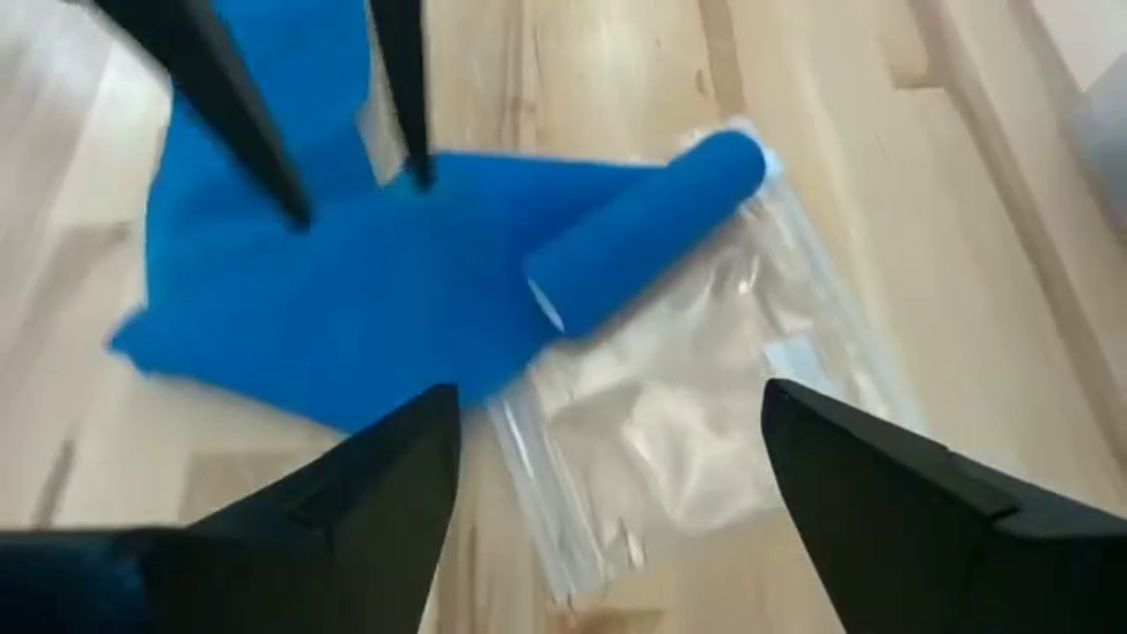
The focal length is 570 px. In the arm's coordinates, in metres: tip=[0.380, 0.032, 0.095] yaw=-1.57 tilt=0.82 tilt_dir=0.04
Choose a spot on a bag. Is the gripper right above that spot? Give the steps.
Bag: pixel (703, 423)
Going straight down, the gripper lands at: (600, 492)
Error right in the image ≈ 0.038 m
Error up in the image ≈ 0.024 m
Image right, in the arm's axes = (cos(yaw), sin(yaw)) = (cos(-1.57), sin(-1.57)) = (0.001, -1.000)
Image up, in the arm's axes = (-sin(yaw), cos(yaw)) = (1.000, 0.001)
Move = error right · image right + error up · image up = 0.038 · (0.001, -1.000) + 0.024 · (1.000, 0.001) = (0.024, -0.038) m
Goal = tip + move = (0.380, 0.032) + (0.024, -0.038) = (0.404, -0.006) m
Distance to move = √(0.024² + (-0.038)²) = 0.045 m
Lined up (within 0.02 m)? 0.045 ≥ 0.02, so no
